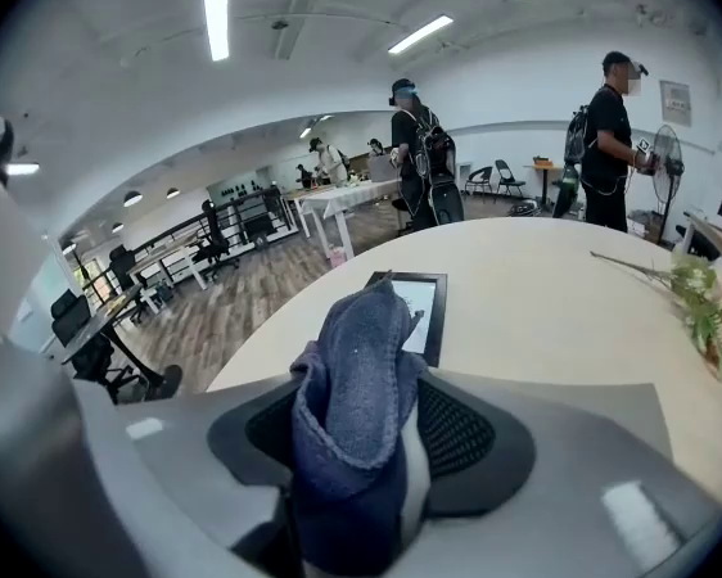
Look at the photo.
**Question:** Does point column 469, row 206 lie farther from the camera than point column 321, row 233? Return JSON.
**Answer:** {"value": true}

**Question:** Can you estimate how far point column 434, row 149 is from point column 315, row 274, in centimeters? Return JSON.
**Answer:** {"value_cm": 166}

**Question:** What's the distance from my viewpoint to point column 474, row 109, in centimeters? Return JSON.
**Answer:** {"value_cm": 252}

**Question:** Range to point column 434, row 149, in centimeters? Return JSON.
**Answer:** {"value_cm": 114}

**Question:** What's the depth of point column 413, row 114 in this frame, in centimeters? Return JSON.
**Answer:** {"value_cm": 108}

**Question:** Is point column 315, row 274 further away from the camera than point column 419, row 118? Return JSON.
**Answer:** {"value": true}

